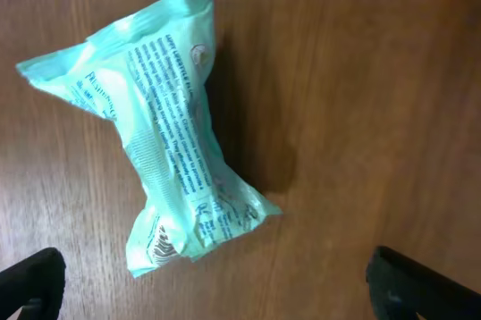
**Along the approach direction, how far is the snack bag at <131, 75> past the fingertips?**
3.7 centimetres.

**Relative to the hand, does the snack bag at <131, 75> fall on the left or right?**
Left.

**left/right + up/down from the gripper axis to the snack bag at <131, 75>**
3.4 centimetres left / 5.4 centimetres up.

